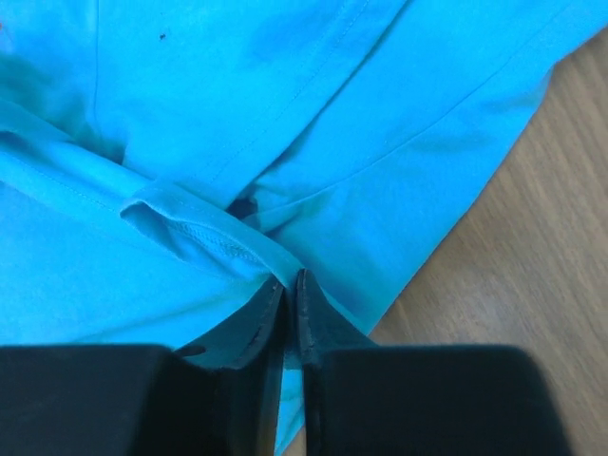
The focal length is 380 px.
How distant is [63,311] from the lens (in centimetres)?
19.5

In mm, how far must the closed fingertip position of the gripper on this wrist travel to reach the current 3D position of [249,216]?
43

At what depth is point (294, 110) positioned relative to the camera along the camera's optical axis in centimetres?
16.1

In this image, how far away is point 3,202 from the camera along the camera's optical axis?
192mm

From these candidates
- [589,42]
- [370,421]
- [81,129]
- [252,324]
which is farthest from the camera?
[81,129]

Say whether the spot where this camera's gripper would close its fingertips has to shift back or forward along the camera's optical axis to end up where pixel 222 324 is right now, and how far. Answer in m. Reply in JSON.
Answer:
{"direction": "back", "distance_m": 0.057}

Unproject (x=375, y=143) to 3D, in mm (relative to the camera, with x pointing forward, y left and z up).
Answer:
(158, -29, 36)

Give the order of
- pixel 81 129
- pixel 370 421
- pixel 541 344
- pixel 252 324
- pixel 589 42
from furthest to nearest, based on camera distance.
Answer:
pixel 81 129 → pixel 541 344 → pixel 589 42 → pixel 252 324 → pixel 370 421

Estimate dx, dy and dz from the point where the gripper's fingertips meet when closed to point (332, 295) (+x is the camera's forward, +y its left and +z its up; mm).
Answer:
(23, -17, -11)

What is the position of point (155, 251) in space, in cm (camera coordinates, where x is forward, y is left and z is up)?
(17.5, 7.0, -1.0)

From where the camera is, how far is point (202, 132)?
17.0cm

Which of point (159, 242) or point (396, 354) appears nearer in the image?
point (396, 354)

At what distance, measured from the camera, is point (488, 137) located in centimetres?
14.7

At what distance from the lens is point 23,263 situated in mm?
196

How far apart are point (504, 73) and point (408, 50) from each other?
0.04 meters

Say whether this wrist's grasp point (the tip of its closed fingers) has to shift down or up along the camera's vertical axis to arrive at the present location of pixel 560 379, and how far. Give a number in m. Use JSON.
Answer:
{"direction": "down", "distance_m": 0.045}

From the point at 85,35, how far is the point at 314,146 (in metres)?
0.12

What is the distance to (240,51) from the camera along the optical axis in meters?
0.16

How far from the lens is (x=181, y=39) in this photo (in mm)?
164

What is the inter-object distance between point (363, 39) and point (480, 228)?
0.09m

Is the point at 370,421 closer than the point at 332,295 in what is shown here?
Yes

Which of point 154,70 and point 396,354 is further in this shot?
point 154,70

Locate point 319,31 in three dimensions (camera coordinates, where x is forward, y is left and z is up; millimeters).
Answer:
(152, -6, 81)

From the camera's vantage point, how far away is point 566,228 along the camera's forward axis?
0.15m

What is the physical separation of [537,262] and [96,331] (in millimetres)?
213

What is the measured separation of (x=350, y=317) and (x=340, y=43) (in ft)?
0.38

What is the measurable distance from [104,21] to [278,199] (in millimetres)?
115
